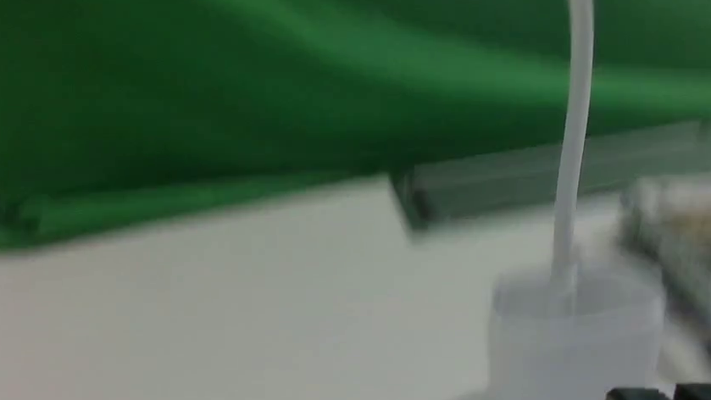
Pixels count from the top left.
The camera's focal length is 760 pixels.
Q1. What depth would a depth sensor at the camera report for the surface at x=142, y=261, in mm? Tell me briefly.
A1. 545 mm.

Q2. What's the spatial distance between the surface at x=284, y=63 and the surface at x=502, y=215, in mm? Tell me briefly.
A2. It comes to 207 mm.

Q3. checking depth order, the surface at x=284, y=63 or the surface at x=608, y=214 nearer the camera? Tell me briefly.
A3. I'd say the surface at x=608, y=214.

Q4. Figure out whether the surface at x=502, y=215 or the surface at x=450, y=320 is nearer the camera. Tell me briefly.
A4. That would be the surface at x=450, y=320.

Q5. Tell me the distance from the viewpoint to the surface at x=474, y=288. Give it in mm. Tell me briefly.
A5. About 459 mm.

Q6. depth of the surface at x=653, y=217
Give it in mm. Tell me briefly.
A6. Maybe 444 mm.

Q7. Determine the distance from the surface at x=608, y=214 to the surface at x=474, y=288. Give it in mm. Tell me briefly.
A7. Around 124 mm, point to point.

